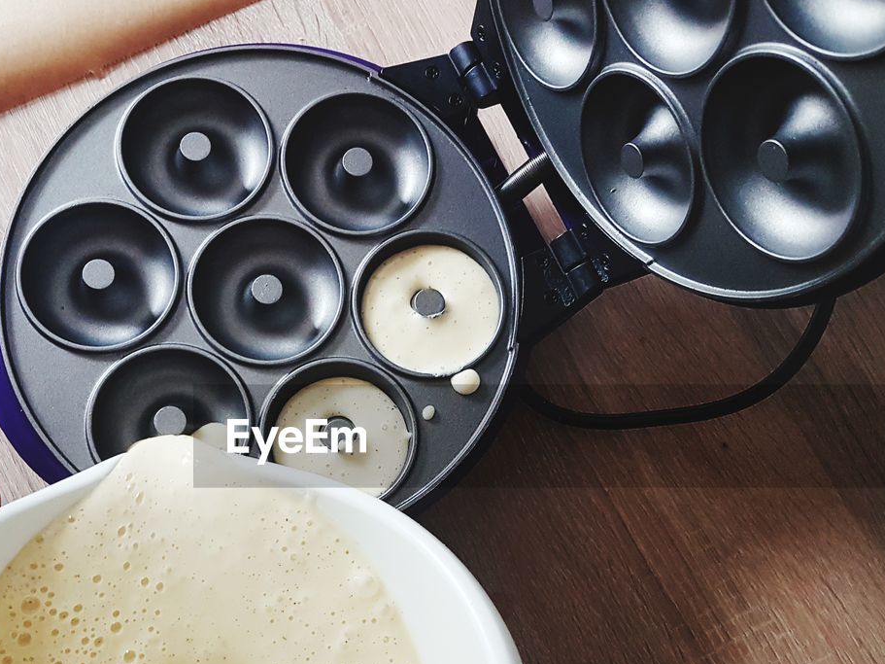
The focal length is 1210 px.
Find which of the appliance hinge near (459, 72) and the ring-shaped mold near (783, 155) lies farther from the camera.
the appliance hinge
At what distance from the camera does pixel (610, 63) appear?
around 44.4cm
